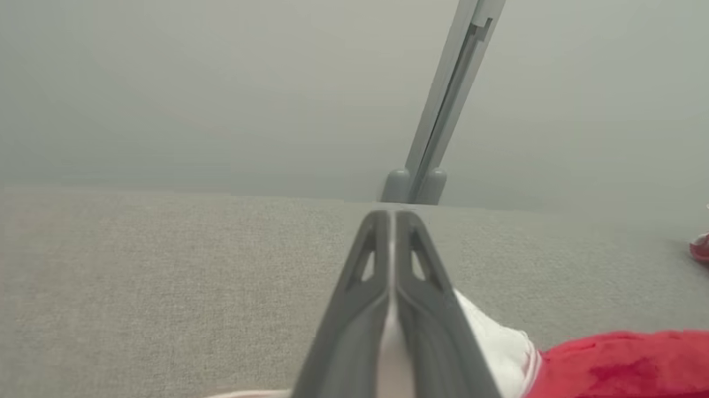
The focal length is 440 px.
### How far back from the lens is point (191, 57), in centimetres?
Around 52.3 centimetres

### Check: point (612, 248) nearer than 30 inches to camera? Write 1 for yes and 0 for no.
1

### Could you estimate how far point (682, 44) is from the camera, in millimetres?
Around 659 millimetres

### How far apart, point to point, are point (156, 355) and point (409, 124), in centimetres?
Around 49.8 centimetres

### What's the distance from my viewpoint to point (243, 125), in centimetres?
Around 59.5 centimetres

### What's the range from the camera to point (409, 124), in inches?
Around 25.8 inches

